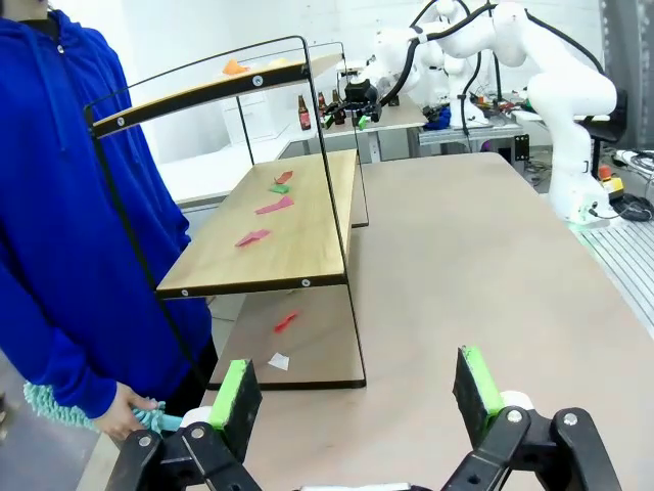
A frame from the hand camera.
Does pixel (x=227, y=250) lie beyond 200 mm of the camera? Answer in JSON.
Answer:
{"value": true}
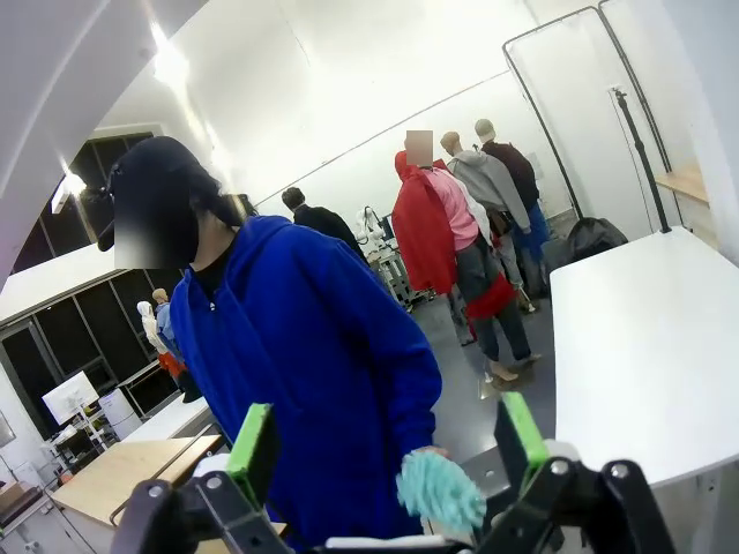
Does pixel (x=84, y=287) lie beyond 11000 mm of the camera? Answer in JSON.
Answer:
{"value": false}
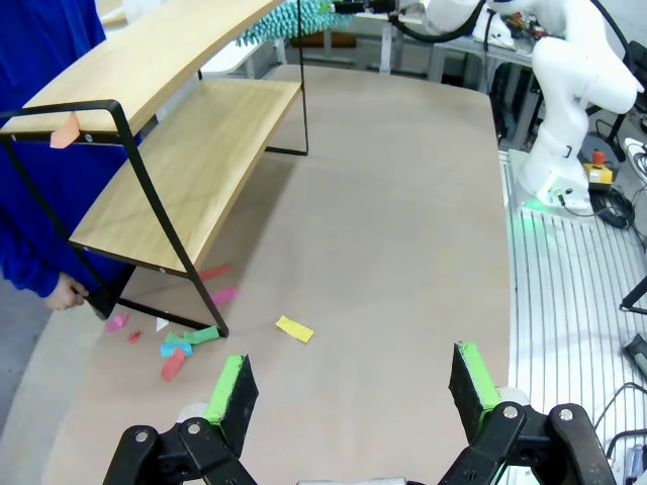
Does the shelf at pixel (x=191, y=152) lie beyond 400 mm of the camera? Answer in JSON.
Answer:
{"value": true}
